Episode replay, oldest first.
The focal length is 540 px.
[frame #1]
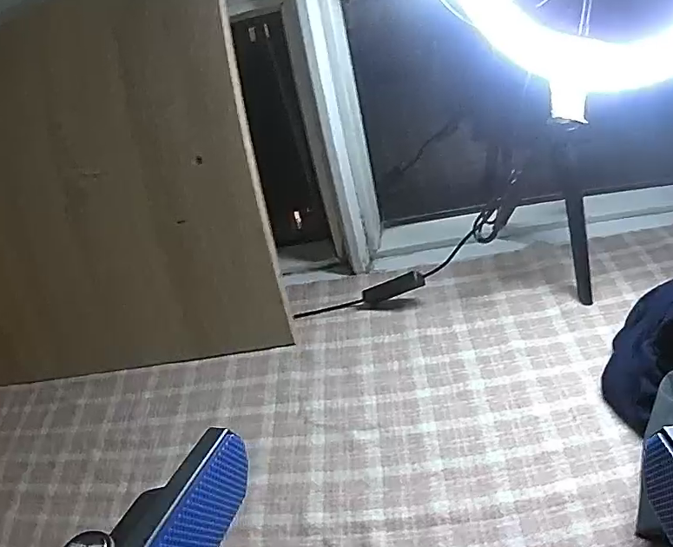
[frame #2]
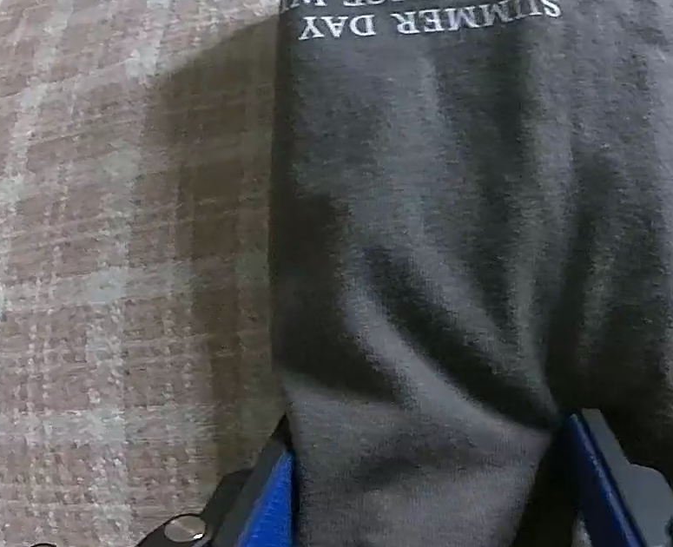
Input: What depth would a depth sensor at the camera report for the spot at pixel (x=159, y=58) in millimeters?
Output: 156 mm
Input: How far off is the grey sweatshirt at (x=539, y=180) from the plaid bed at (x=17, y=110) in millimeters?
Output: 167 mm
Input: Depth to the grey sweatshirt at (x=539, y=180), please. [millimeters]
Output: 98 mm
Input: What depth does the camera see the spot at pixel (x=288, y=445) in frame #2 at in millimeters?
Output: 97 mm
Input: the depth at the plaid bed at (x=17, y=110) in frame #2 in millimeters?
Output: 156 mm
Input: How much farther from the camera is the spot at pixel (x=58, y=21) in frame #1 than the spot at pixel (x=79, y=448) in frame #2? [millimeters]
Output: 296 mm
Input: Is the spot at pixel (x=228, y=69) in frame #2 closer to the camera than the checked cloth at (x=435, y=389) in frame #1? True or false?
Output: true
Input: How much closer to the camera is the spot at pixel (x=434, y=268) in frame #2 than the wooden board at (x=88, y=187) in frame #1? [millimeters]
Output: 381 mm
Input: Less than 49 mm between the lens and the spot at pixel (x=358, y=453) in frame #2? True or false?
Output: false
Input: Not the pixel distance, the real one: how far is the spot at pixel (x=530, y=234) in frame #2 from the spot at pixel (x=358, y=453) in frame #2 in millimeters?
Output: 52 mm
